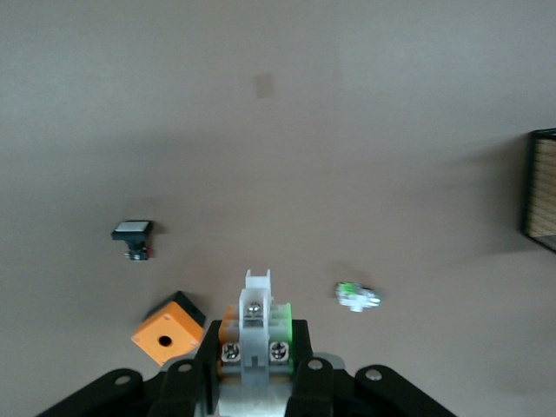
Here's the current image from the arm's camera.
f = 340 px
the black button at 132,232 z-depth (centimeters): 48.3
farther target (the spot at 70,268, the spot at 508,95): spot at 70,268
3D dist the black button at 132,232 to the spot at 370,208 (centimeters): 35.0
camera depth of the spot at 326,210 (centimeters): 50.4
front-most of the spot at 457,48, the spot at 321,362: spot at 321,362
